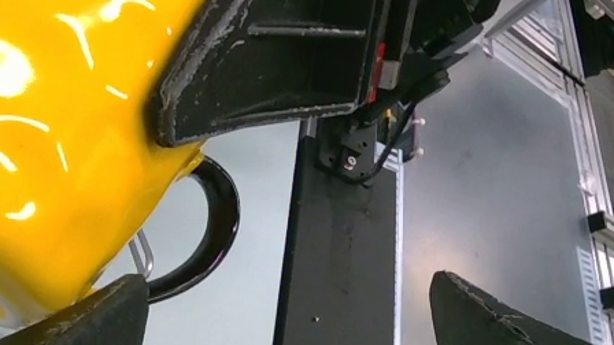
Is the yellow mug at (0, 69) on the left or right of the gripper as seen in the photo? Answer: left
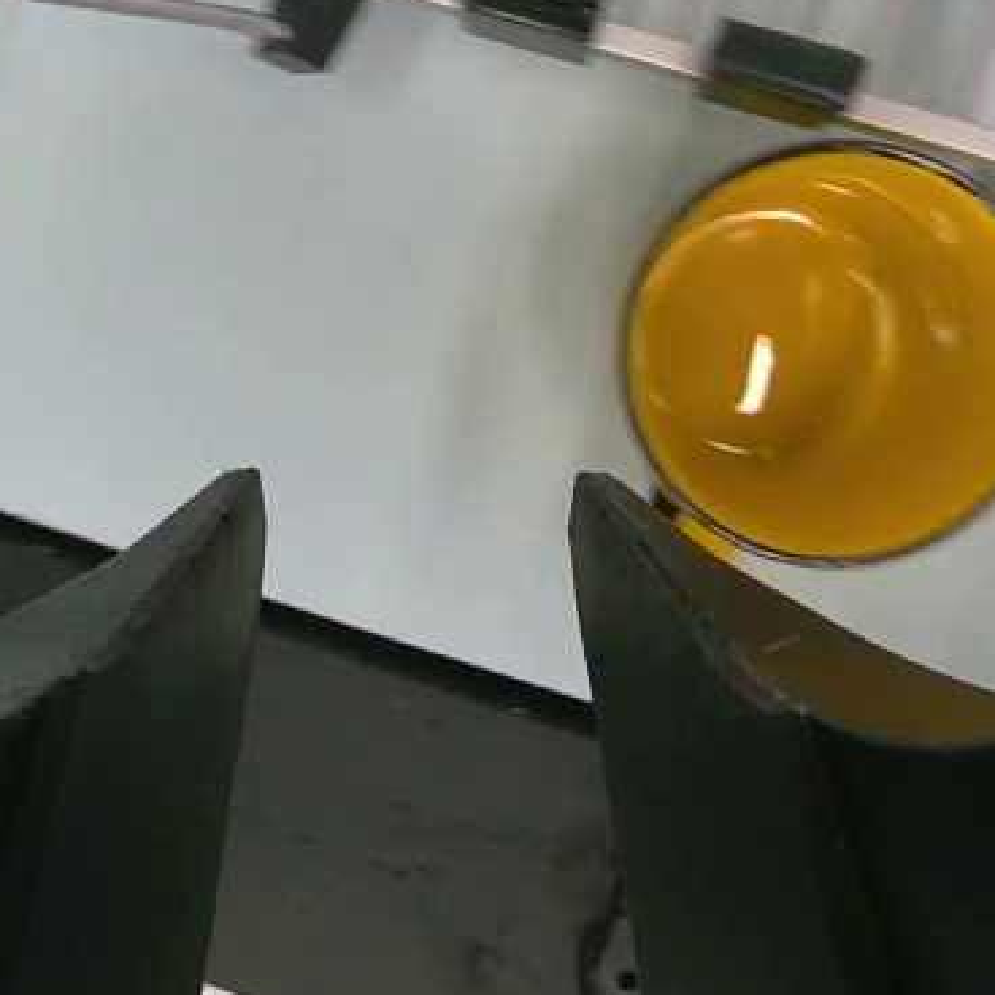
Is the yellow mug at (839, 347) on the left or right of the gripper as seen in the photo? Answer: right
